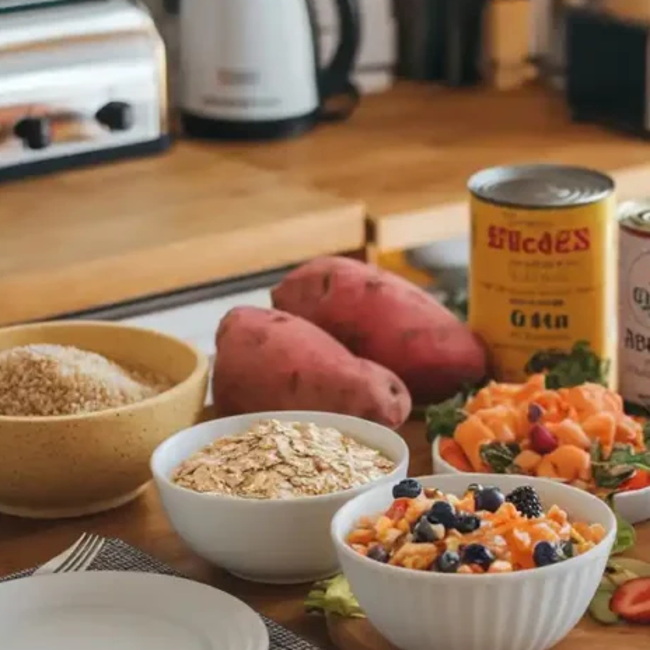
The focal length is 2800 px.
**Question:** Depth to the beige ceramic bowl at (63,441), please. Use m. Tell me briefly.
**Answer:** Measured from the camera, the beige ceramic bowl at (63,441) is 1.88m away.

